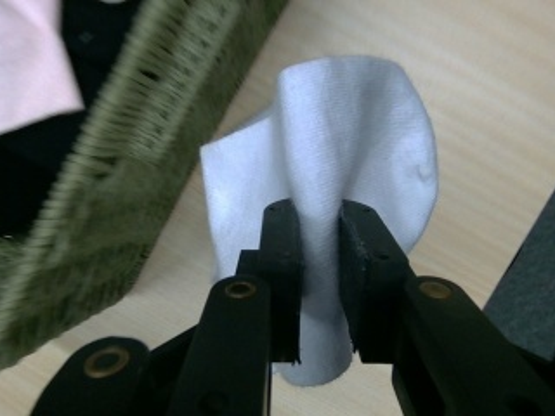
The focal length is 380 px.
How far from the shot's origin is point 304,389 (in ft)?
0.781

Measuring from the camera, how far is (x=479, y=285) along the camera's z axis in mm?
229

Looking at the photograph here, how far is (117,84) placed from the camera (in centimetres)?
11.5

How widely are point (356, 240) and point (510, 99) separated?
197mm

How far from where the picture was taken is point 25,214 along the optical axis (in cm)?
22.4

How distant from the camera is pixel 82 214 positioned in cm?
13.1

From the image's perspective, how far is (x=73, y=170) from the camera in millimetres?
117

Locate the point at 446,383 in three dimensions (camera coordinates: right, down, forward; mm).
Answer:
(24, 25, 53)

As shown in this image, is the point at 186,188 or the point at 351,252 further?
the point at 186,188

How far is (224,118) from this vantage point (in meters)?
0.233

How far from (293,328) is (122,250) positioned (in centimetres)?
13.7

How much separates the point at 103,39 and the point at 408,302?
0.229 meters

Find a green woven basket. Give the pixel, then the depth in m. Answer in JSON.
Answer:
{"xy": [91, 200], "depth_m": 0.132}

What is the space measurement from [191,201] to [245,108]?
2.64 inches

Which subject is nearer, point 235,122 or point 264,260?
point 264,260

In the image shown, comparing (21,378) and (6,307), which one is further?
(21,378)

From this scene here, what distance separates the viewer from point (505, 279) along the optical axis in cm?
83.1

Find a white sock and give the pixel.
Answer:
[351,137]

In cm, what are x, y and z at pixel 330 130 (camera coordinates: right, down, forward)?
(1.5, -2.2, 10.6)
